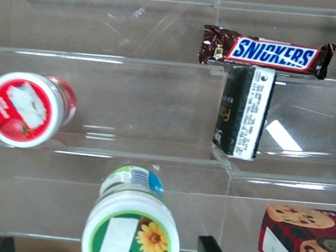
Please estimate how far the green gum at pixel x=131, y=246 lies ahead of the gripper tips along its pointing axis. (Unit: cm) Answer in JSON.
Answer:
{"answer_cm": 1.5}
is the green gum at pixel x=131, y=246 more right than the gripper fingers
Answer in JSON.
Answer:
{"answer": true}
